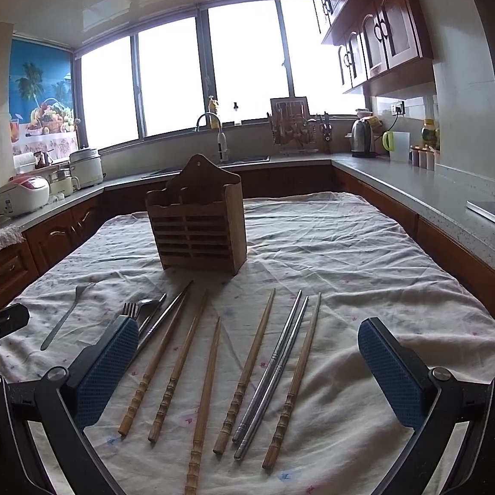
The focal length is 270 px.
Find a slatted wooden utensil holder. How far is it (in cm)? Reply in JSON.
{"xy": [197, 215], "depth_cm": 39.2}
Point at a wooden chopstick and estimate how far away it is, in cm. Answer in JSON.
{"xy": [235, 404], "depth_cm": 19.2}
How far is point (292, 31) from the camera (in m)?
1.69
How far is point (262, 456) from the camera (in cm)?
14.5
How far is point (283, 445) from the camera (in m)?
0.15
